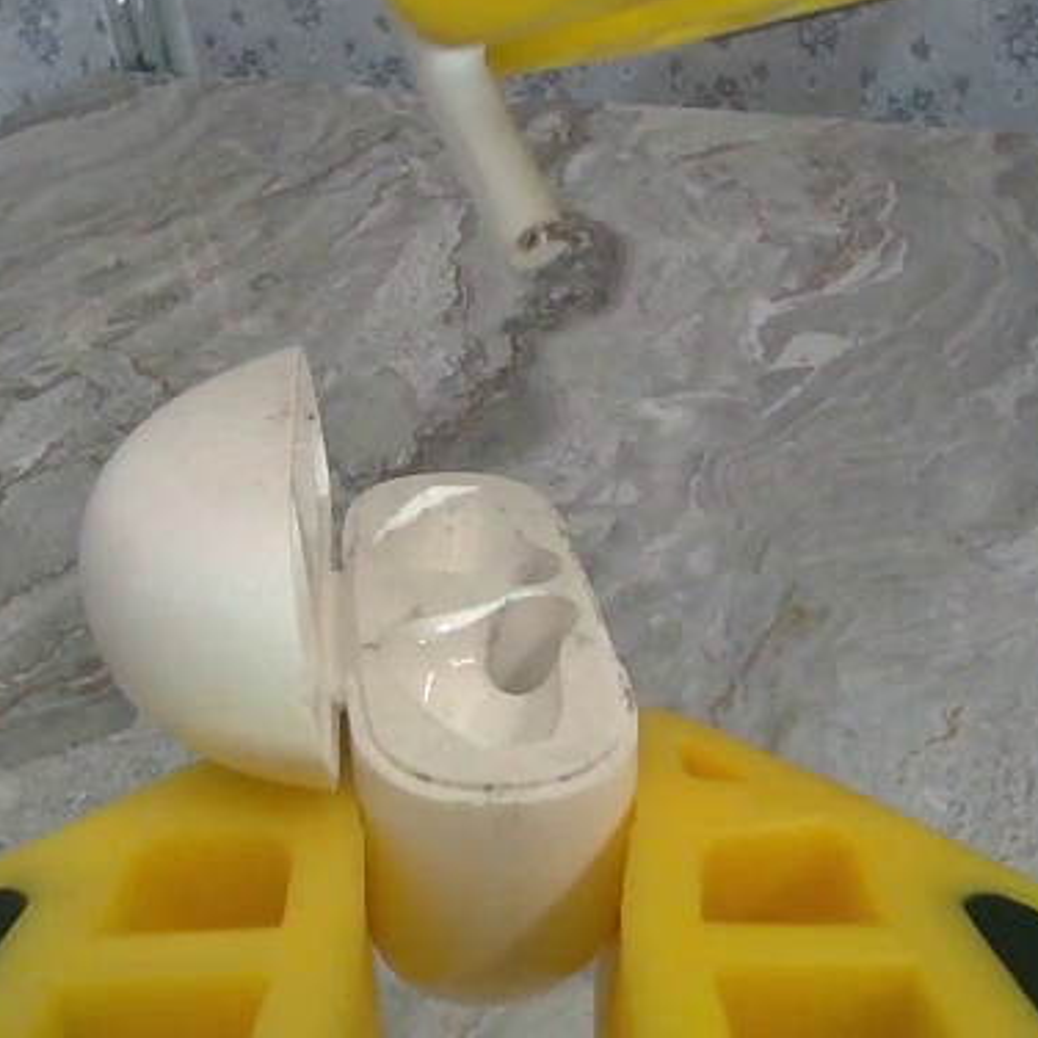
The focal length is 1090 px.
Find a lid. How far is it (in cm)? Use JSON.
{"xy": [205, 528], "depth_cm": 6.9}
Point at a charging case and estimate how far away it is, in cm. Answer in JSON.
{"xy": [440, 630], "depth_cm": 7.9}
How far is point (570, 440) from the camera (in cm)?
37.7
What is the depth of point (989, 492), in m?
0.34
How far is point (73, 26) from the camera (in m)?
0.75
